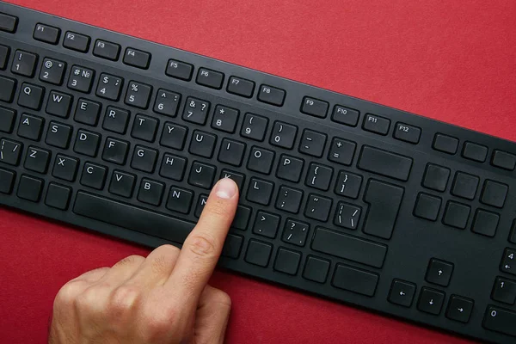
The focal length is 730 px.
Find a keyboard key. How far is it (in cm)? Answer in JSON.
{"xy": [348, 247], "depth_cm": 46.6}
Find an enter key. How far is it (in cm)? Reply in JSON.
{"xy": [382, 208], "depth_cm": 46.4}
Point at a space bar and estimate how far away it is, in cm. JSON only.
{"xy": [132, 218], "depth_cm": 46.8}
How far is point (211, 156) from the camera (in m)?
0.47
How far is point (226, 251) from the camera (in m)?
0.47
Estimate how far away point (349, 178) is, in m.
0.47
